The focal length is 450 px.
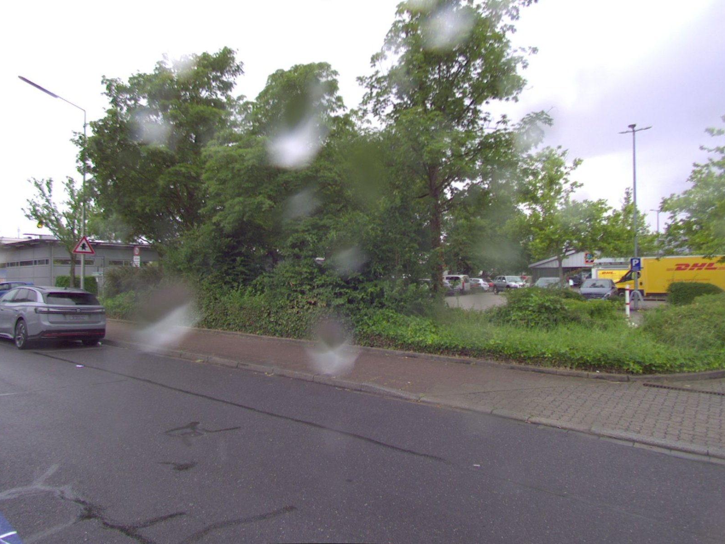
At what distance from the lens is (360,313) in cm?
1019

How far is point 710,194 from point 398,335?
1962 centimetres

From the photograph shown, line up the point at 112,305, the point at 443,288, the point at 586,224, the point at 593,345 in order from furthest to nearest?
the point at 586,224
the point at 112,305
the point at 443,288
the point at 593,345

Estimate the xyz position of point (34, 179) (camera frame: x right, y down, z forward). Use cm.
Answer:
(-2512, -687, 3283)

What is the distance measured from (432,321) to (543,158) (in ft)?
13.8

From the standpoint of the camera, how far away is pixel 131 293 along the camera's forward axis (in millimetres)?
17589

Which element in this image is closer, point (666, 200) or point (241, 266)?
point (241, 266)

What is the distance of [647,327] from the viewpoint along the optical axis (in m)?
8.66

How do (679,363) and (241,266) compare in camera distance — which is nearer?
(679,363)

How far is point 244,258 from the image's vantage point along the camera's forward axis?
45.6 ft

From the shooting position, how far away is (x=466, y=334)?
894 centimetres

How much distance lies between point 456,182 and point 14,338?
11693 mm

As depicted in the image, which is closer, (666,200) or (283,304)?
(283,304)

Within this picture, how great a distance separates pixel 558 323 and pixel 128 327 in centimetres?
1321

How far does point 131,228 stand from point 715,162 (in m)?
27.5

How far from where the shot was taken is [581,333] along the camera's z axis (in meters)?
8.21

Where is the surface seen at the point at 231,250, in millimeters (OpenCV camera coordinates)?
(-4064, -629, 13694)

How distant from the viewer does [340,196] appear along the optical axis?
1373cm

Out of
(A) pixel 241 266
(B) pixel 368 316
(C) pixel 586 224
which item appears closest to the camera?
(B) pixel 368 316

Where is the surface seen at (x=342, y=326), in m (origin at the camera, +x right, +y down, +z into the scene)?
(-0.47, 1.19, 10.24)

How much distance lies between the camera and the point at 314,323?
1058 centimetres

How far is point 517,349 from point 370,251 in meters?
4.15

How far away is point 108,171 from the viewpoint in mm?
16941
